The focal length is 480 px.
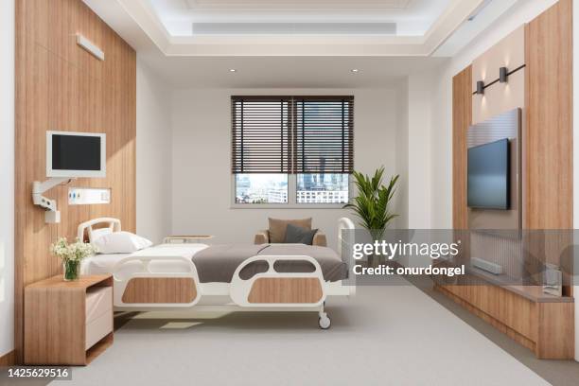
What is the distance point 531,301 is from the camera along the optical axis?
3611mm

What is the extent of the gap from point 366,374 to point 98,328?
197 centimetres

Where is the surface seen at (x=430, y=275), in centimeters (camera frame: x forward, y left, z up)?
(628, -184, -108)

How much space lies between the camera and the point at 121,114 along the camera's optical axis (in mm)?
5398

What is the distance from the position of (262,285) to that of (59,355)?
1.60 meters

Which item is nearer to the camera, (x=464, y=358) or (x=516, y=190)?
(x=464, y=358)

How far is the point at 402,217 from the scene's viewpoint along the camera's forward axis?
24.0 ft

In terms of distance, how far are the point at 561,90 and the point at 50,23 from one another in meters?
3.96

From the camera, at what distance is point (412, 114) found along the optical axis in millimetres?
6957

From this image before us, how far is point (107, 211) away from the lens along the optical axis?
16.4 ft

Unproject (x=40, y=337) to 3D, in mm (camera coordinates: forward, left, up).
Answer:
(3322, 1716, -993)

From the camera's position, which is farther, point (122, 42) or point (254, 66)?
point (254, 66)

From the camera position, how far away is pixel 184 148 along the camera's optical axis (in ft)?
25.7

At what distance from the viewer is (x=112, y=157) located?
16.8 feet

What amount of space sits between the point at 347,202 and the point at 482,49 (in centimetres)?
338

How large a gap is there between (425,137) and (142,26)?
410 centimetres

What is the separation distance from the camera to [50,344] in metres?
3.32

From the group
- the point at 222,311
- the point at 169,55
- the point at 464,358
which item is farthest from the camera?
the point at 169,55

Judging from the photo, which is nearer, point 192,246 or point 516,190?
point 516,190

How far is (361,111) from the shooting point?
783 centimetres

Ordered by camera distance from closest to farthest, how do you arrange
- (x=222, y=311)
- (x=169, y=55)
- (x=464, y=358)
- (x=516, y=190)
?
(x=464, y=358)
(x=516, y=190)
(x=222, y=311)
(x=169, y=55)

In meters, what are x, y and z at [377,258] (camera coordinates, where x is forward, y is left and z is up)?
(7.39, -1.34, -1.01)

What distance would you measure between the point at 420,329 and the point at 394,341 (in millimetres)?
447
